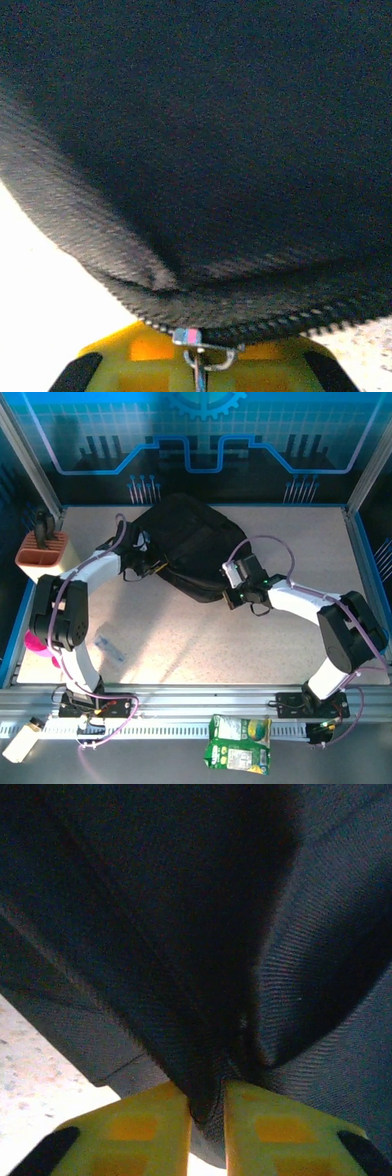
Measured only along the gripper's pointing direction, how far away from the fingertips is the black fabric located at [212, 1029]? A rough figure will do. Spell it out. seven millimetres
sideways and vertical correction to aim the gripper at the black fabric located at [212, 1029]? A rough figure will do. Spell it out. right by one millimetre, up by nineteen millimetres
